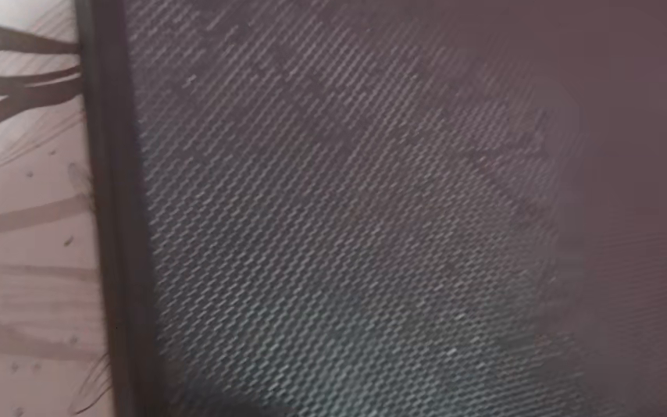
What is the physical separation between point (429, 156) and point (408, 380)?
55 mm

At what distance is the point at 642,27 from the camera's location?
197 mm

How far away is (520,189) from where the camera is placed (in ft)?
0.51

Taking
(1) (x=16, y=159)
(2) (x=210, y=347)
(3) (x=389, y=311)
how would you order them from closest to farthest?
1. (2) (x=210, y=347)
2. (3) (x=389, y=311)
3. (1) (x=16, y=159)

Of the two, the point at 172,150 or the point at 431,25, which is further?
the point at 431,25

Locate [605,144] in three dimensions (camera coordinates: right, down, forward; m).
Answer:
(0.082, -0.017, 0.176)

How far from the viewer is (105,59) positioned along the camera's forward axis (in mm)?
111

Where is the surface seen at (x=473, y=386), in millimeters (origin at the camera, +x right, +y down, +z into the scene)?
(33, 42, 133)

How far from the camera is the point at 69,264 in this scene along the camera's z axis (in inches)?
5.94

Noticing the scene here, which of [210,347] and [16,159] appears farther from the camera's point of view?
[16,159]

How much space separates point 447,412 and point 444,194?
2.03 inches

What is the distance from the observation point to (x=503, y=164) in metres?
0.16

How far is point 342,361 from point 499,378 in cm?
4.4

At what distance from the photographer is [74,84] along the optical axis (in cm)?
16.4

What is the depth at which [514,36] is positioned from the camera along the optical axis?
0.555ft

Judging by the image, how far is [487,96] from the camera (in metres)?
0.16

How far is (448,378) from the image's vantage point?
13.1 centimetres

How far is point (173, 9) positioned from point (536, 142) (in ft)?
0.35

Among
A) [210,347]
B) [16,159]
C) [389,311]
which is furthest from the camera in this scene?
[16,159]

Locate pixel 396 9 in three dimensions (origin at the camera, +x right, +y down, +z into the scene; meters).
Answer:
(0.016, -0.051, 0.152)

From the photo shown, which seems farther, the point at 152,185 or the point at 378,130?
the point at 378,130

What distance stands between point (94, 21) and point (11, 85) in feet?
0.21
